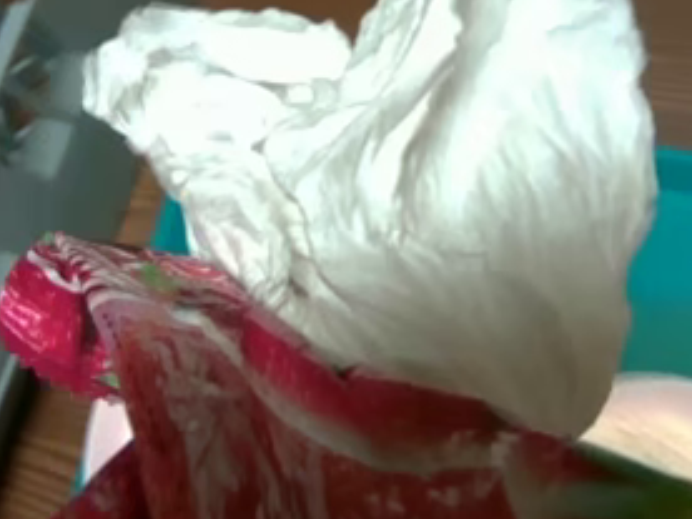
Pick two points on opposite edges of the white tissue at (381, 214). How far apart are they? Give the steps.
Physical size ≈ 7.1 cm
Endpoints: (227, 268), (651, 121)
Size in the image = √((651 − 227)² + (268 − 121)²) = 449 px
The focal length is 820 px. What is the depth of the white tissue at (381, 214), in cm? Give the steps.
Distance from the camera = focal length × physical size / size in the image = 820 × 7.1 / 449 = 13.0 cm
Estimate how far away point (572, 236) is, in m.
0.12
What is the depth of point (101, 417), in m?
0.36
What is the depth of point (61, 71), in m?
0.35
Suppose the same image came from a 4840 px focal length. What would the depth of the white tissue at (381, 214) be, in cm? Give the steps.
Distance from the camera = focal length × physical size / size in the image = 4840 × 7.1 / 449 = 76.5 cm
